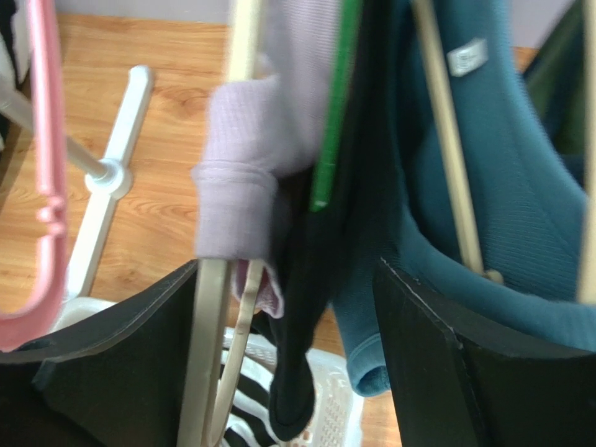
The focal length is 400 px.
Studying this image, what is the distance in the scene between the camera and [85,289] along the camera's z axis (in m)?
0.536

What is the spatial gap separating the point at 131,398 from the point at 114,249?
1.746ft

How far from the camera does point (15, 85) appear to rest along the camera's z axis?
0.589 m

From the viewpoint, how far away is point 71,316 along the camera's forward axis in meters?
0.435

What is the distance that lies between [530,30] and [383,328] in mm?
626

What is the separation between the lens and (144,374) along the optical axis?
8.6cm

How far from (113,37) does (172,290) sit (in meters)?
0.707

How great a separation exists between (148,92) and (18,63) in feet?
0.630

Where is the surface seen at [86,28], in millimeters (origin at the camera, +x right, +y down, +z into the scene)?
(-364, -335, 676)

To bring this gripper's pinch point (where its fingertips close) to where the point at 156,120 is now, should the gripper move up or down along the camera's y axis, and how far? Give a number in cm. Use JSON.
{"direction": "up", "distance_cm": 17.7}

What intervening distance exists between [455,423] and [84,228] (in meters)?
0.581

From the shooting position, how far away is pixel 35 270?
0.561 m

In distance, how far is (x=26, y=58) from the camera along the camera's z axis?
0.601 metres

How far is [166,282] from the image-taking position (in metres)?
0.117

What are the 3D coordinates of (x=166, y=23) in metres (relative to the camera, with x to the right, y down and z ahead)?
(-0.222, -0.337, 0.666)

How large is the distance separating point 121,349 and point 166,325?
2.5 centimetres

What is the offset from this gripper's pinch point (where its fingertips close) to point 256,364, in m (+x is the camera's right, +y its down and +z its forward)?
(-0.045, 0.146, 0.310)

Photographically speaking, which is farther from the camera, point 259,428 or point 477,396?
point 259,428

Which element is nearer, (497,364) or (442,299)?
(497,364)

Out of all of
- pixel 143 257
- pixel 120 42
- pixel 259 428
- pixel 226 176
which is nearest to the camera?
pixel 226 176

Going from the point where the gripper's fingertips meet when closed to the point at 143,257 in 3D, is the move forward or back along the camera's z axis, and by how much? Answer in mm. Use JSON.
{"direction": "forward", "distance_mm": 406}

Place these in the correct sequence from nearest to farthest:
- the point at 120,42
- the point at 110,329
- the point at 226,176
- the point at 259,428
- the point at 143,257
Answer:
1. the point at 110,329
2. the point at 226,176
3. the point at 259,428
4. the point at 143,257
5. the point at 120,42

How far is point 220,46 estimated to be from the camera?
0.645 meters

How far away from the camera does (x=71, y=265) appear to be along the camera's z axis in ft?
1.761

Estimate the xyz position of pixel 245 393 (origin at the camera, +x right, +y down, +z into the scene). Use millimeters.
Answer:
(-59, 193, 452)

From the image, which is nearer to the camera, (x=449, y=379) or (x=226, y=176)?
(x=449, y=379)

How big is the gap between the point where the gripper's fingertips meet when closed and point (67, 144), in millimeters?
434
